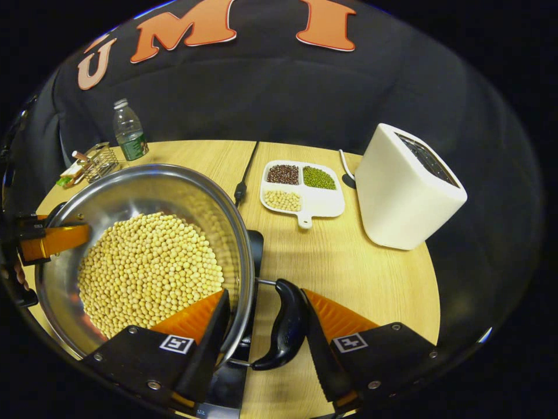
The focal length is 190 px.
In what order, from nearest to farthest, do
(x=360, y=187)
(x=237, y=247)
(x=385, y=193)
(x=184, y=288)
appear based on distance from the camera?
(x=237, y=247) → (x=184, y=288) → (x=385, y=193) → (x=360, y=187)

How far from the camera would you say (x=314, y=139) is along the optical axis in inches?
21.64

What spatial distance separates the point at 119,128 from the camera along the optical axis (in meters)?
0.245

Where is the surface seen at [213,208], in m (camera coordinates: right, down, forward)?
(-0.059, -0.002, 0.163)

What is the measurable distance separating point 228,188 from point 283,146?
235 millimetres

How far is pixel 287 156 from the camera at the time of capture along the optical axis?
0.459m

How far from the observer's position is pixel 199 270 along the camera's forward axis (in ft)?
0.568

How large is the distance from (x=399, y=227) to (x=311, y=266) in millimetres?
149

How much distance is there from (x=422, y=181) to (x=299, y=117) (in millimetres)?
423

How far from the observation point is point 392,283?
9.23 inches

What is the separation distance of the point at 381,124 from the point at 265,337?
0.430m

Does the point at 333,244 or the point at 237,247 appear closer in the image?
the point at 237,247

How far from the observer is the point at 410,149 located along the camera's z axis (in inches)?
10.11

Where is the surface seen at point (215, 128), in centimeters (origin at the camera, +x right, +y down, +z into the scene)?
(-19.4, -29.3, 52.6)

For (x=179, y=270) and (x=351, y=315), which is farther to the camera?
(x=179, y=270)

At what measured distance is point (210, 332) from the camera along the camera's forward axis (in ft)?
0.242

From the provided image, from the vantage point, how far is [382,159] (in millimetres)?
270

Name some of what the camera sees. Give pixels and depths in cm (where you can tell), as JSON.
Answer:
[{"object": "table", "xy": [354, 279], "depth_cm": 24.1}, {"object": "black side handle", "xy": [284, 326], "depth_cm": 9.6}, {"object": "sectioned dish", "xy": [303, 189], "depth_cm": 34.8}, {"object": "black induction cooktop", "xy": [257, 248]}, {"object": "steel pot", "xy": [145, 192], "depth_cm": 18.5}]
